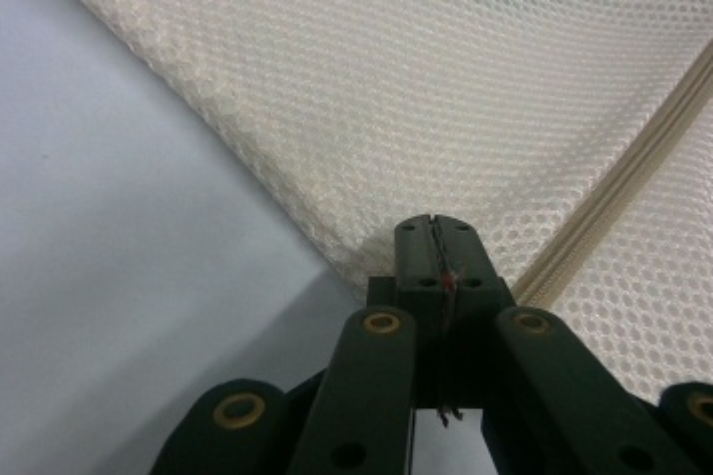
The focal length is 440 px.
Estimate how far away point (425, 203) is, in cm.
11.4
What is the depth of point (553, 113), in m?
0.139
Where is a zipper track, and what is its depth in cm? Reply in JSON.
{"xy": [535, 289], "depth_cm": 9.9}
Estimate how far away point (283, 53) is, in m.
0.117
